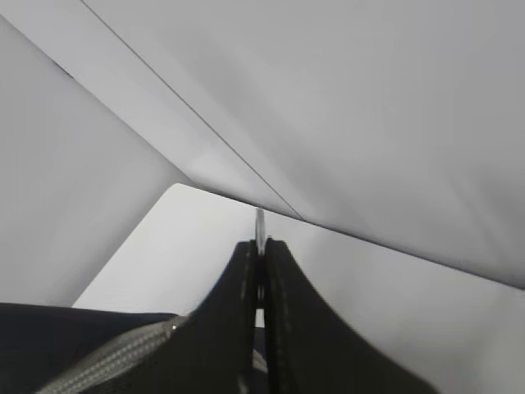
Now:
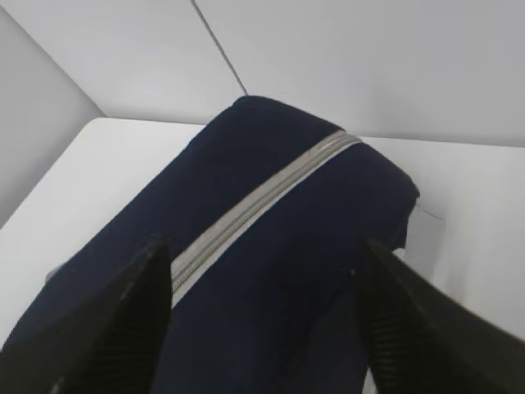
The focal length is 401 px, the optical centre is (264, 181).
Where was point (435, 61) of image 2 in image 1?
[440, 158]
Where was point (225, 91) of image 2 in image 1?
[240, 172]
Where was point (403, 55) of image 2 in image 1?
[387, 146]
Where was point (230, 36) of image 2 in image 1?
[205, 116]
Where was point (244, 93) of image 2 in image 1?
[255, 175]
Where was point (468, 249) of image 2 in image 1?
out of view
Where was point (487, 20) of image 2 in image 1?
[501, 88]
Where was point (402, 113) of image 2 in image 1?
[434, 228]
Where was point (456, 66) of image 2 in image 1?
[483, 170]
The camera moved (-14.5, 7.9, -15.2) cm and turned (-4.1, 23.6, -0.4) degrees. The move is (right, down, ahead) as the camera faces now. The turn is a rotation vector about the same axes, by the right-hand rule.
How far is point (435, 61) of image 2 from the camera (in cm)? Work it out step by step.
In image 1: (440, 158)
Lens distortion: small
With the camera's turn undone = (440, 158) rotated by (4.1, -23.6, 0.4) degrees = (265, 132)
Disparity in x = 265 - 435 = -170 px
Pixels from centre = 265 - 264 = 1 px
Depth = (focal length * move right - pixels from centre * move ahead) / disparity = (401 * (-14.5) - 1 * (-15.2)) / (-170) = (-5814.5 - (-15.2)) / (-170) = -5799.3 / (-170) = 34.1 cm
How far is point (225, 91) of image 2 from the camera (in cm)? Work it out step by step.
In image 1: (240, 172)
Lens distortion: small
With the camera's turn undone = (240, 172) rotated by (4.1, -23.6, 0.4) degrees = (59, 139)
Disparity in x = 59 - 225 = -166 px
Pixels from centre = 59 - 264 = -205 px
Depth = (focal length * move right - pixels from centre * move ahead) / disparity = (401 * (-14.5) - (-205) * (-15.2)) / (-166) = (-5814.5 - 3116) / (-166) = -8930.5 / (-166) = 53.8 cm
